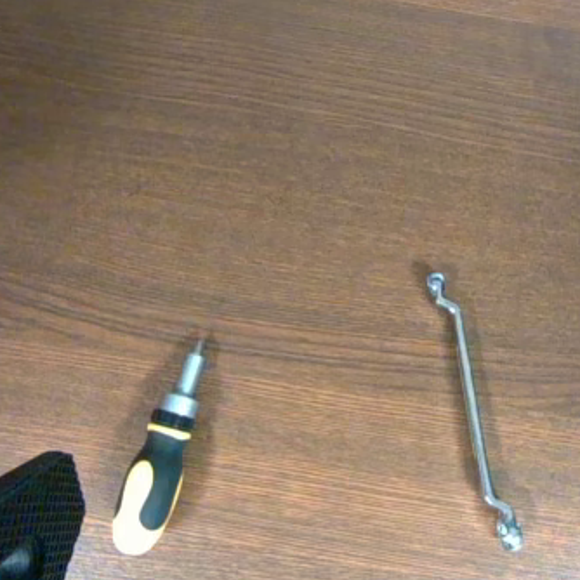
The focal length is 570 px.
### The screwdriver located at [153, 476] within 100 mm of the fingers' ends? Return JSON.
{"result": false}

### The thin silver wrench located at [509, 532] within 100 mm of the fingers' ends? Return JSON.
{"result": false}

